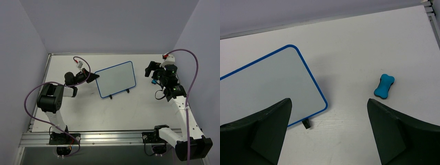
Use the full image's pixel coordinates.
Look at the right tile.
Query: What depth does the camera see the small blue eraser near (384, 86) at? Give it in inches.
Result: Approximately 15.3 in.
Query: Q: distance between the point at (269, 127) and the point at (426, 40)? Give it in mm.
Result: Approximately 526 mm.
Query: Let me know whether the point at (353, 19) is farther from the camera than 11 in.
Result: Yes.
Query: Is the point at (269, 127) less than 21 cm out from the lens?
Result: Yes.
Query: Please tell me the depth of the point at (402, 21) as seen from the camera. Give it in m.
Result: Approximately 0.482 m.
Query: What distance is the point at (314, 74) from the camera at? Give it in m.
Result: Approximately 0.479 m.
